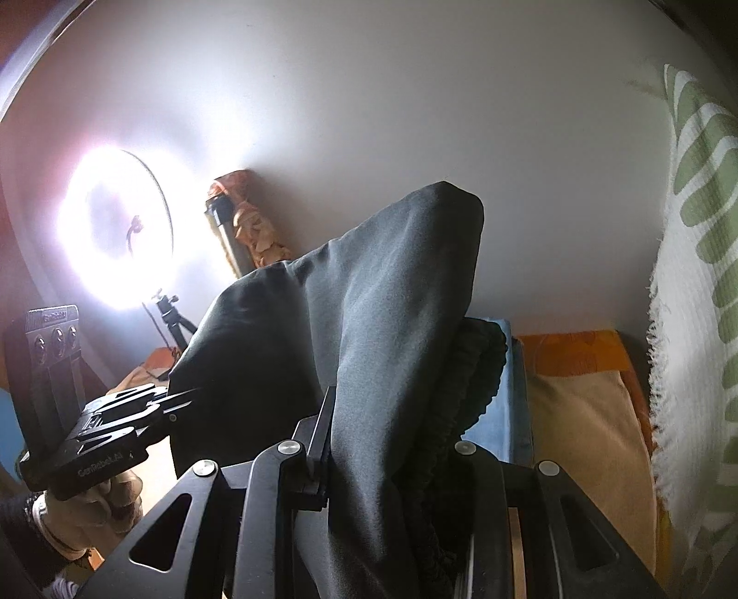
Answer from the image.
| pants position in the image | (387, 322) |
